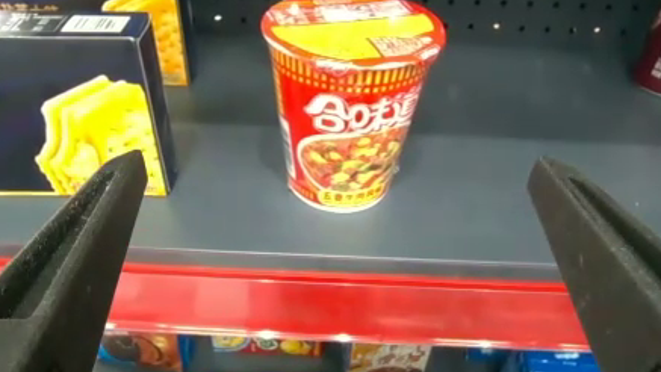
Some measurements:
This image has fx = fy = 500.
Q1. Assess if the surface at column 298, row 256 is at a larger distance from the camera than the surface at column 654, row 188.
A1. no

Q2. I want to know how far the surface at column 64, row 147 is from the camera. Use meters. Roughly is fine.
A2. 0.26

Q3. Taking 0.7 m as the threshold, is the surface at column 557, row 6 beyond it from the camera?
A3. no

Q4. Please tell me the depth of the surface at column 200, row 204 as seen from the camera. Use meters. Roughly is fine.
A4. 0.28

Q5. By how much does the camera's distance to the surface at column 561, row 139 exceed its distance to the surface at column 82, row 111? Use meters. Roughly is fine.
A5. 0.11

